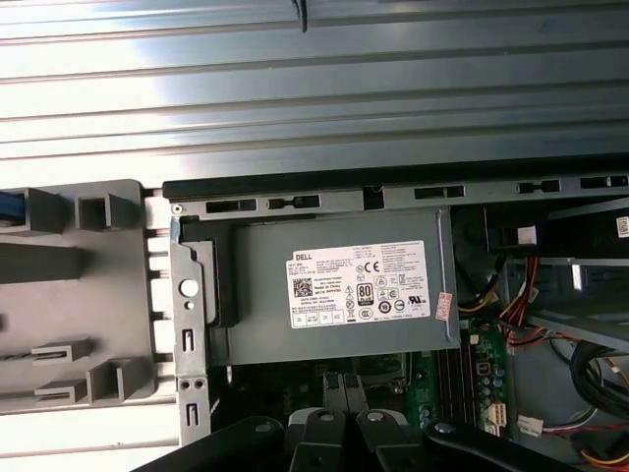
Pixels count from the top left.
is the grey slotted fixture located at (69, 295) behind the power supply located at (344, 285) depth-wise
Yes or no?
Yes.
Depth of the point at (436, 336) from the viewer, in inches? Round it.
8 inches.
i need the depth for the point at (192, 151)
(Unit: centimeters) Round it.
38 centimeters.
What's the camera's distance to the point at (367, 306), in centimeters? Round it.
22 centimeters.
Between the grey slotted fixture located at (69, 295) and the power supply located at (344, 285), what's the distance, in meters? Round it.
0.29 meters.
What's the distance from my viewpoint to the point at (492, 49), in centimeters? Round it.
39 centimeters.
